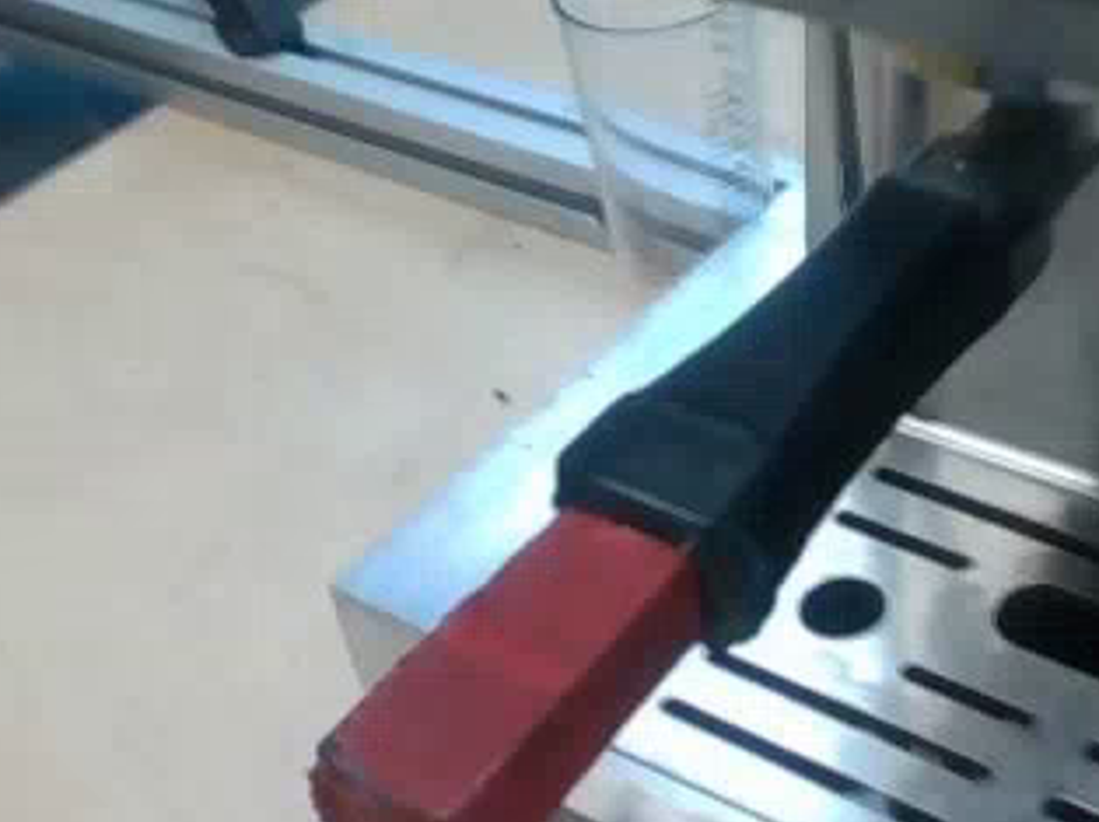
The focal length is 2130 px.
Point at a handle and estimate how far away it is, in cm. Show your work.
Position in the image: (855, 355)
Endpoints: (617, 403), (799, 551)
Size in the image = √((799 − 617)² + (551 − 403)²) = 235 px
Real size ≈ 2.9 cm
Depth = focal length × real size ÷ size in the image = 2130 × 2.9 ÷ 235 = 26.3 cm
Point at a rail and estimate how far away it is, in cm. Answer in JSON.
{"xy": [393, 103], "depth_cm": 67.1}
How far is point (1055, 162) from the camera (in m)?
0.299
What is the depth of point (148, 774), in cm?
51.0
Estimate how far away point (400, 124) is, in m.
0.672
